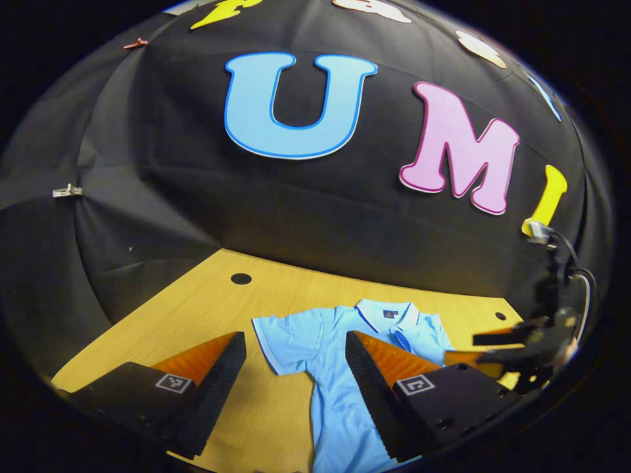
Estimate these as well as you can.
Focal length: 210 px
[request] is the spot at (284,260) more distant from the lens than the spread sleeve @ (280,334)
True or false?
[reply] True.
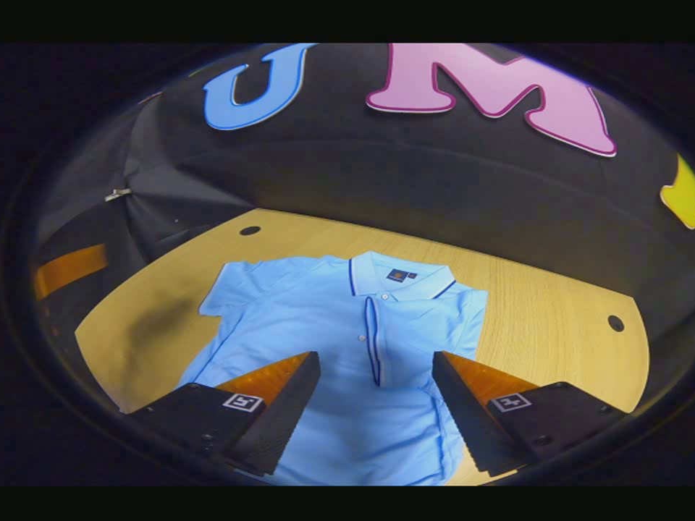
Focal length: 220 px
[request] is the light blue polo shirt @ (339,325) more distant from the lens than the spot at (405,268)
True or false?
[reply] False.
